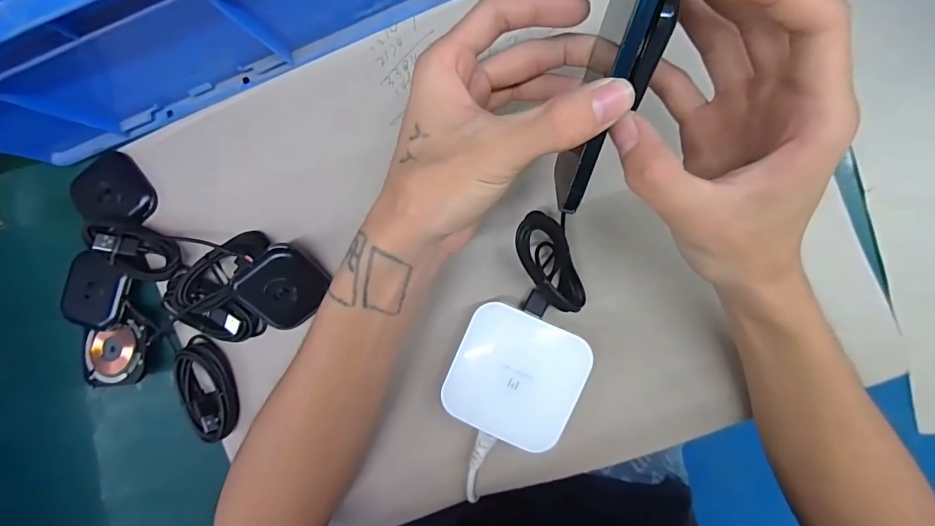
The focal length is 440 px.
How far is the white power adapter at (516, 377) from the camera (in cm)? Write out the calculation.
Opposite edges: (457, 350), (577, 402)
Actual size ≈ 9.5 cm
Apparent size = √((577 - 457)² + (402 - 350)²) = 131 px
Depth = focal length · actual size / apparent size = 440 · 9.5 / 131 = 31.9 cm
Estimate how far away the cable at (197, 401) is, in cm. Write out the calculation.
Opposite edges: (191, 337), (224, 438)
Actual size ≈ 8.3 cm
Apparent size = √((224 - 191)² + (438 - 337)²) = 106 px
Depth = focal length · actual size / apparent size = 440 · 8.3 / 106 = 34.5 cm
